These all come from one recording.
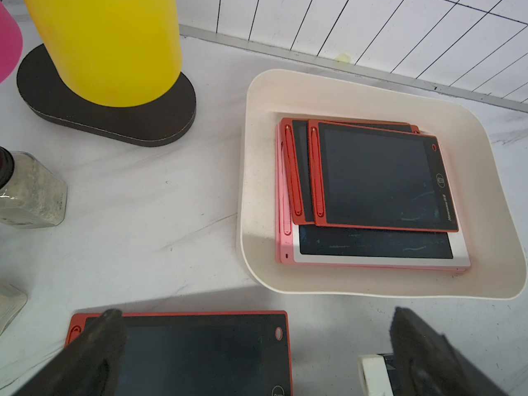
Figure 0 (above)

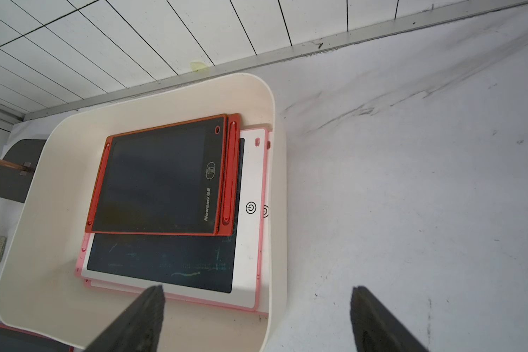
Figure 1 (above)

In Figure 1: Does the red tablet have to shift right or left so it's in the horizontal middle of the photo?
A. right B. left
A
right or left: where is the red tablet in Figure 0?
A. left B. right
B
